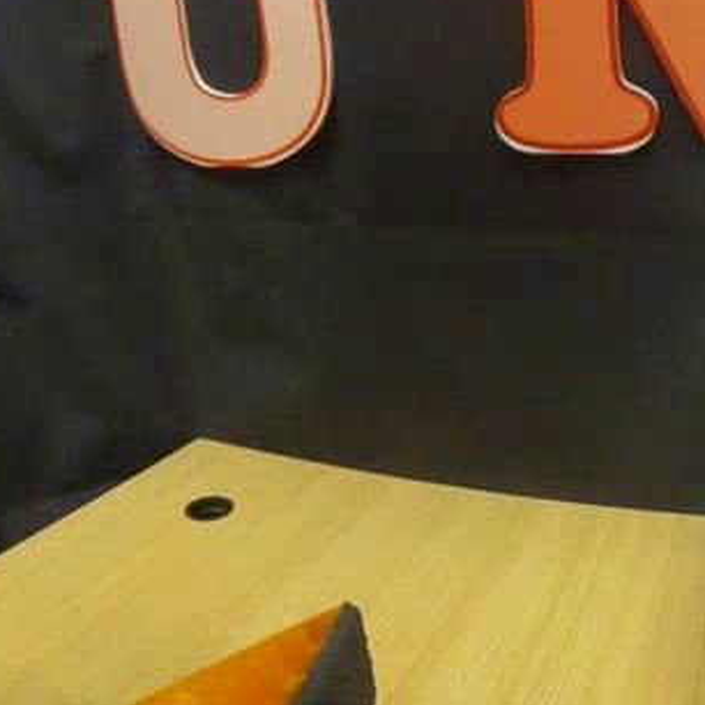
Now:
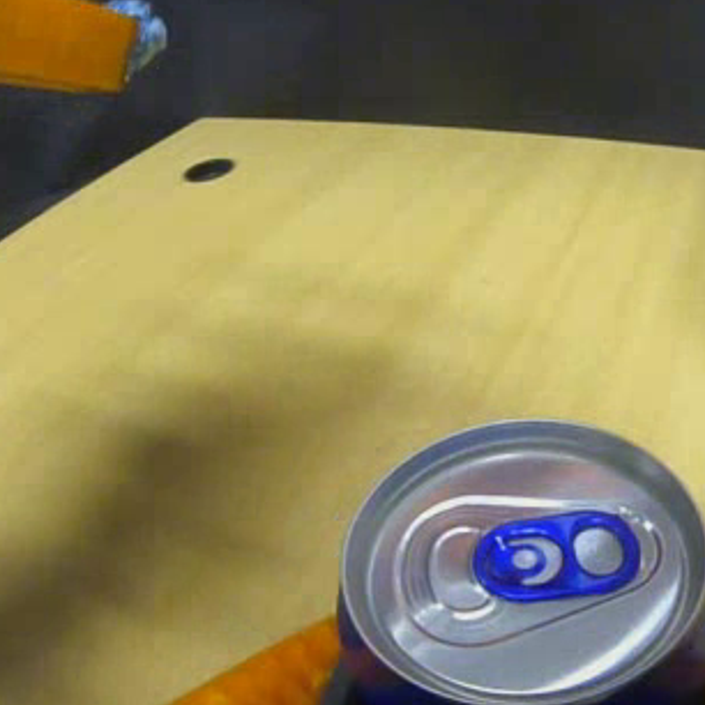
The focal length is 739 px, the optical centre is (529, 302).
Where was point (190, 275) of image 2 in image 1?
[193, 628]
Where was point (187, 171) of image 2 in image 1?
[188, 506]
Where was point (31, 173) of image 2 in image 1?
[34, 471]
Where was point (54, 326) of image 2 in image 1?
[67, 658]
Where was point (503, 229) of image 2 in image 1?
[483, 607]
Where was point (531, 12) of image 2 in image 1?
[510, 391]
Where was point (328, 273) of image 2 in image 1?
hidden
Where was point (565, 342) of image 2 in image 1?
out of view
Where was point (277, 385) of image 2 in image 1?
out of view
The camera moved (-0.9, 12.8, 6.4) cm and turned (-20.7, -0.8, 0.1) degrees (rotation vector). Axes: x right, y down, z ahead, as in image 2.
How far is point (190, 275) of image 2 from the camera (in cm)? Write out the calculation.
Same point in image 1: (193, 628)
Lens distortion: too large to triangulate
Estimated depth ≈ 52.2 cm
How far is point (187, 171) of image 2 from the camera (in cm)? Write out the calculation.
Same point in image 1: (188, 506)
Lens distortion: too large to triangulate
Estimated depth ≈ 68.3 cm
